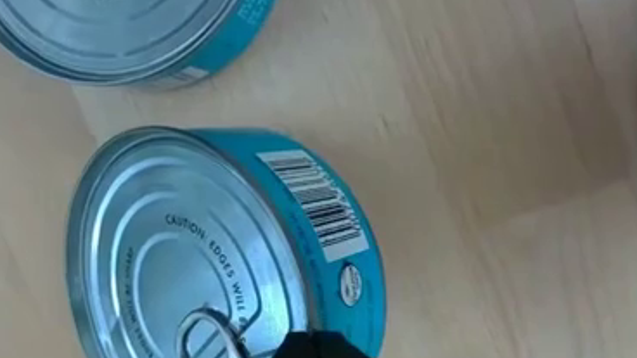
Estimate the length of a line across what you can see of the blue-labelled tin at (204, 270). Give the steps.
Physical size ≈ 7.8 cm
Edges: (79, 339), (349, 191)
Size in the image = sqrt((349 - 79)^2 + (339 - 191)^2) = 308 px
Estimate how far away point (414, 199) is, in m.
0.16
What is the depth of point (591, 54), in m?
0.14
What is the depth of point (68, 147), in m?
0.18
